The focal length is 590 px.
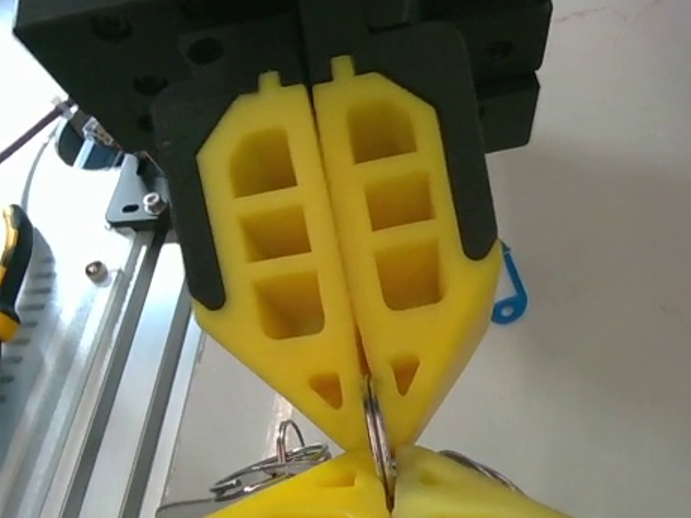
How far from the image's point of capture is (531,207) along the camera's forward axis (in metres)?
0.304

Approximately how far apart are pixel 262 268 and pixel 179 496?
202 millimetres

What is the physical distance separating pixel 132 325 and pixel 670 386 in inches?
10.36

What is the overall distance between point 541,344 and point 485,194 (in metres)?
0.186

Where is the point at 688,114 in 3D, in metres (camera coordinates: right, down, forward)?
(0.191, -0.080, 0.316)

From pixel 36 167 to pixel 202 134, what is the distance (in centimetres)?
37.2

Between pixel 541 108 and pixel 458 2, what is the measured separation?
0.239m

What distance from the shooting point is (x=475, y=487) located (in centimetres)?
7.6

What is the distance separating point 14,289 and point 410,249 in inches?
12.28

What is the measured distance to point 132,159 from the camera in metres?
0.386

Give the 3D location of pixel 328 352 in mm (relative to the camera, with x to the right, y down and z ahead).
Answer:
(-3, 15, 93)

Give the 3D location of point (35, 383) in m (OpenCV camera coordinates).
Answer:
(-0.160, 0.064, 0.312)

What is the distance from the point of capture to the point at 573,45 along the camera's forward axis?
36.9cm

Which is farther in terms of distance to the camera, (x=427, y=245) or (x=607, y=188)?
(x=607, y=188)

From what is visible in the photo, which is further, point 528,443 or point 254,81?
point 528,443

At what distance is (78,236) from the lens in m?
0.368

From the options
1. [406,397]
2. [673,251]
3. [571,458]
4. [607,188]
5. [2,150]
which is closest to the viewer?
[406,397]

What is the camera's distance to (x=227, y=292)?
0.096 m

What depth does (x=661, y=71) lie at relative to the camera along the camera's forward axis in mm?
339

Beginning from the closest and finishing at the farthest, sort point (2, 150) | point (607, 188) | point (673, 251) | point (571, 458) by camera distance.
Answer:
point (571, 458) < point (673, 251) < point (607, 188) < point (2, 150)

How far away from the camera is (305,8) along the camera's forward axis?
101 mm

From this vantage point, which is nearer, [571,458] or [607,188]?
[571,458]

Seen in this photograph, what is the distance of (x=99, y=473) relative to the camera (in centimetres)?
27.6
